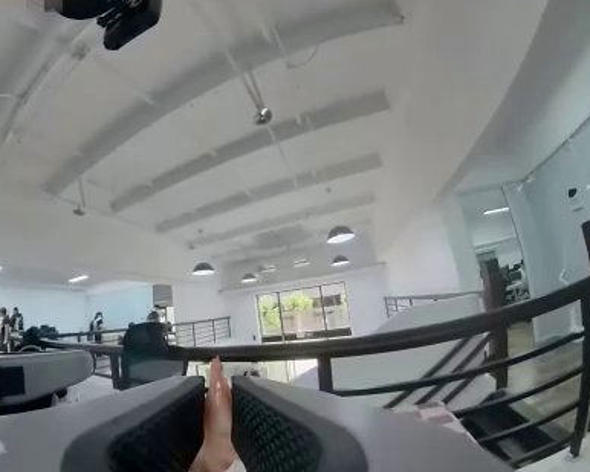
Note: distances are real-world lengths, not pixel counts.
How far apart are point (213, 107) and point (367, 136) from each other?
2.617m

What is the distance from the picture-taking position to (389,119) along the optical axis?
3696mm

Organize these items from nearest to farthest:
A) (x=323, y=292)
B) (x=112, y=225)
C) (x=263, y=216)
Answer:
(x=112, y=225) → (x=263, y=216) → (x=323, y=292)

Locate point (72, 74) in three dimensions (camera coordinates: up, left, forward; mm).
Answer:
(1768, 2032, 1376)

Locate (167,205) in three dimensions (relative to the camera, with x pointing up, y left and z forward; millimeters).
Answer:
(734, 2737, 4517)

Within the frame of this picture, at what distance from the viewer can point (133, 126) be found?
89.06 inches

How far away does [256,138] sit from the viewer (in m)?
3.483

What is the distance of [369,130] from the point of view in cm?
387.7

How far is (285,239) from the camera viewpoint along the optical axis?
684.2 cm

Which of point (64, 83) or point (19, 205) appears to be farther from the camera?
point (19, 205)

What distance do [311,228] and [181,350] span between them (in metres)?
5.971

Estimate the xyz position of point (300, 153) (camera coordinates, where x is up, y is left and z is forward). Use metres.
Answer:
(1.441, -0.133, 4.084)

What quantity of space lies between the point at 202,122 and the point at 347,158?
2771 millimetres

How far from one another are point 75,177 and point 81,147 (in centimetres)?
53.3

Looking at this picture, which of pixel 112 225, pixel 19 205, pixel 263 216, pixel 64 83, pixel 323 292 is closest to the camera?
pixel 64 83

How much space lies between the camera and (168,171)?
11.749 ft

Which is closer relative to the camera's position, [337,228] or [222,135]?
[222,135]

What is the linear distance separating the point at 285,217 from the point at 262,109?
164.60 inches

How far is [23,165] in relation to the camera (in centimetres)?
182.3

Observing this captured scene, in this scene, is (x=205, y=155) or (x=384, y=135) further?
(x=384, y=135)

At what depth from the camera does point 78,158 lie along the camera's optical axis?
2312mm

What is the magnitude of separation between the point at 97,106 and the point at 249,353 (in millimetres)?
3032

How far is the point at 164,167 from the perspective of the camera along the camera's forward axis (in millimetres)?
3410
